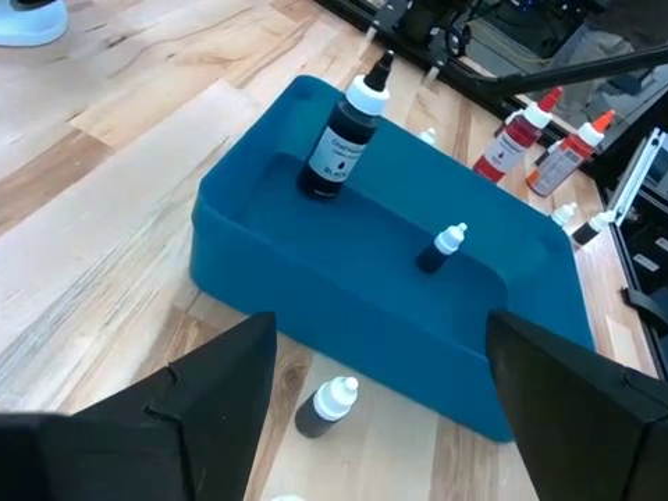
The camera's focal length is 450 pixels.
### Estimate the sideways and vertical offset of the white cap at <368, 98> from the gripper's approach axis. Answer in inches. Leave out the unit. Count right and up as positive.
(0.2, 2.0)

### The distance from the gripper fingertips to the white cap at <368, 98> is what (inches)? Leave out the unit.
9.3

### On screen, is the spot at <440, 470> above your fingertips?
no

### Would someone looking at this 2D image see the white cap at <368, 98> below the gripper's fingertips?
no

